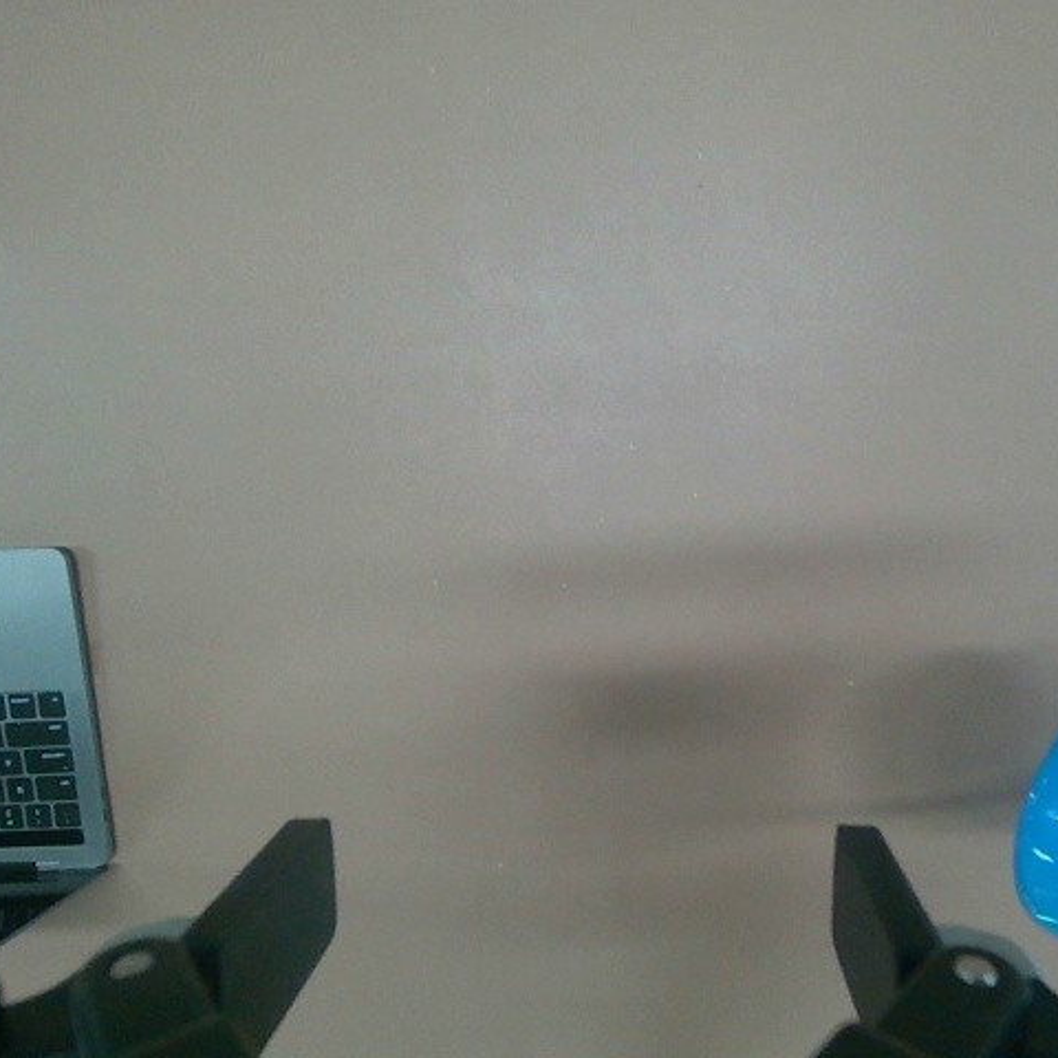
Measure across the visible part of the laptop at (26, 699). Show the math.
Actual span ≈ 22.3 cm
Opposite edges: (26, 549), (26, 922)
Apparent span = 922 - 549 = 373 px
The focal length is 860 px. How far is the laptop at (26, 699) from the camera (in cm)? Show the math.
Depth = focal length * actual span / apparent span = 860 * 22.3 / 373 = 51.4 cm
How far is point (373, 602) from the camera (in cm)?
52.7
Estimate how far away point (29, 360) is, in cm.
51.2
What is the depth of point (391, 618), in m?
0.528
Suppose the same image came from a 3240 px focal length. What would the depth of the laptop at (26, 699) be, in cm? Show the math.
Depth = focal length * actual span / apparent span = 3240 * 22.3 / 373 = 193.7 cm
